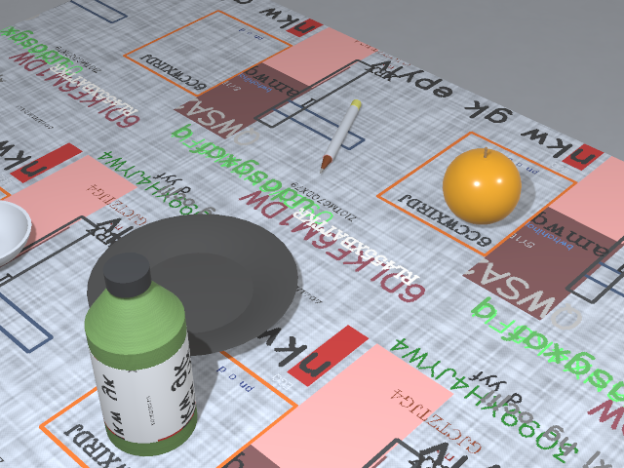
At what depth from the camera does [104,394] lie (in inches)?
28.77

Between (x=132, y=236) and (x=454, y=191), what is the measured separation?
284 millimetres

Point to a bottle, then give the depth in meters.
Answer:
(140, 360), 0.697 meters

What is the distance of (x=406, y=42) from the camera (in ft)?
9.65

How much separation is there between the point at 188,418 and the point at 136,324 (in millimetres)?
106

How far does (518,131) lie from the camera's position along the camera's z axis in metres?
1.07

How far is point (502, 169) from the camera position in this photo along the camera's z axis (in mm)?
918

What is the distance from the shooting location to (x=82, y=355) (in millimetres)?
837

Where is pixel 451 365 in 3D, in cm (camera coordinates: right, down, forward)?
(10.9, 10.2, 82.4)

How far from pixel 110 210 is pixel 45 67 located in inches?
10.87

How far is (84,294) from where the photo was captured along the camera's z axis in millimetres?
891

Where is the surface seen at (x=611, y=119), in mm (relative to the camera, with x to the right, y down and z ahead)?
(745, -285, 2638)

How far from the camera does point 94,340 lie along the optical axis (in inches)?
27.57

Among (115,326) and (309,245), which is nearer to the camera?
(115,326)

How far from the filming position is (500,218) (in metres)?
0.93

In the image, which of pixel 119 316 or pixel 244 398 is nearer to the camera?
pixel 119 316

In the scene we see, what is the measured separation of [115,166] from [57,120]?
4.26 inches

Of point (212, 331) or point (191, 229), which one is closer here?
point (212, 331)
